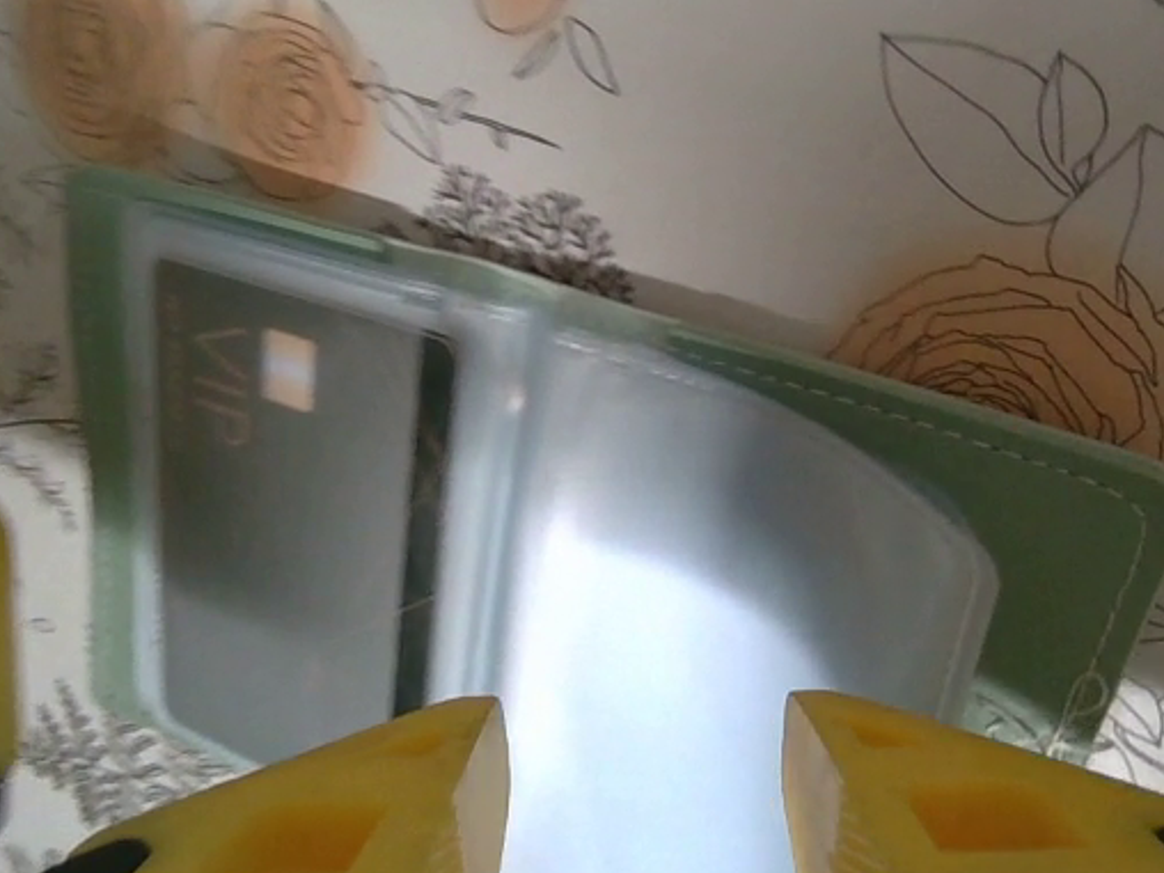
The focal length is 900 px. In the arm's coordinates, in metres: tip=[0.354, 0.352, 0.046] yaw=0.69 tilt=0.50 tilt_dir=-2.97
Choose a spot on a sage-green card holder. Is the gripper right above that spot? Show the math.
Sage-green card holder: pixel (1050, 535)
Where the gripper would land: (724, 635)
Gap right in the image ~ 0.038 m
Gap up in the image ~ 0.018 m
Image right, in the arm's axes = (cos(yaw), sin(yaw)) = (cos(0.69), sin(0.69)) = (0.771, 0.637)
Image up, in the arm's axes = (-sin(yaw), cos(yaw)) = (-0.637, 0.771)
Move = gap right * image right + gap up * image up = 0.038 * (0.771, 0.637) + 0.018 * (-0.637, 0.771) = (0.018, 0.038) m
Goal = tip + move = (0.354, 0.352) + (0.018, 0.038) = (0.372, 0.390) m
Length of the move = sqrt(0.018**2 + 0.038**2) = 0.042 m
Lined up (within 0.02 m)? 0.042 >= 0.02, so no
